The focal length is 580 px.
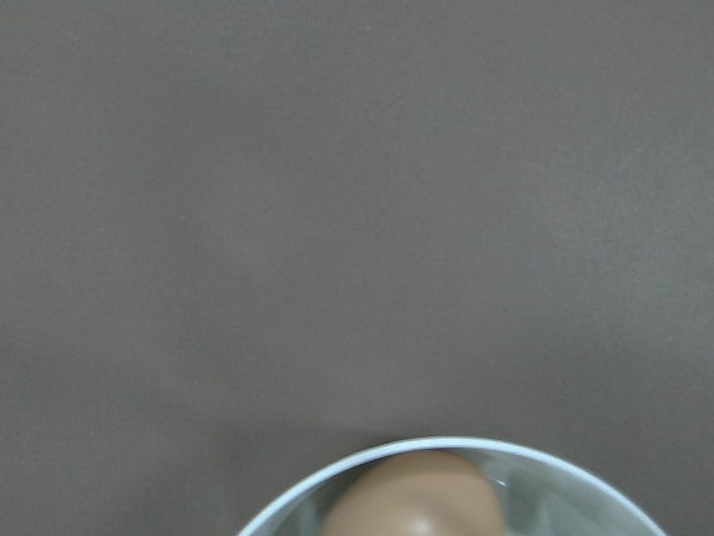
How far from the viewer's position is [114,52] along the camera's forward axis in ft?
0.54

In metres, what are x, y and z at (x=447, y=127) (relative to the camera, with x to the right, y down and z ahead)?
(0.027, -0.042, 0.173)

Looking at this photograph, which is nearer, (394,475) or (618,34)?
(394,475)

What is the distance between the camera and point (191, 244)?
165 mm

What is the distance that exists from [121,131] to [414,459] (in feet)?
0.39

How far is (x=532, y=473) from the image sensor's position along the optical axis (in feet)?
0.52

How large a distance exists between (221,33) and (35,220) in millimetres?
74

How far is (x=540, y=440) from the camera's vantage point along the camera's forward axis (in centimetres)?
17.3

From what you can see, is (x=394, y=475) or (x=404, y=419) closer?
(x=394, y=475)

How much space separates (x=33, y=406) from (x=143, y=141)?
80 mm

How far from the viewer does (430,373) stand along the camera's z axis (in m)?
0.17

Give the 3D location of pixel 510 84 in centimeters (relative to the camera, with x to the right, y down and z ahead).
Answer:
(4.6, -5.6, 17.5)

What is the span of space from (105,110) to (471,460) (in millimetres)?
140

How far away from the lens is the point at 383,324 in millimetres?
170

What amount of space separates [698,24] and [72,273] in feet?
0.67

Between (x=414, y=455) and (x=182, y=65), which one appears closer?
(x=414, y=455)

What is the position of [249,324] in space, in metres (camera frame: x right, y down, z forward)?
(-0.031, 0.016, 0.166)

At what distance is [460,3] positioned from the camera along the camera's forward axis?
0.17 m

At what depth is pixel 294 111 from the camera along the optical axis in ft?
0.55

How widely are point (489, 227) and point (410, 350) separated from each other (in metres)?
0.04

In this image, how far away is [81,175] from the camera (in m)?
0.16
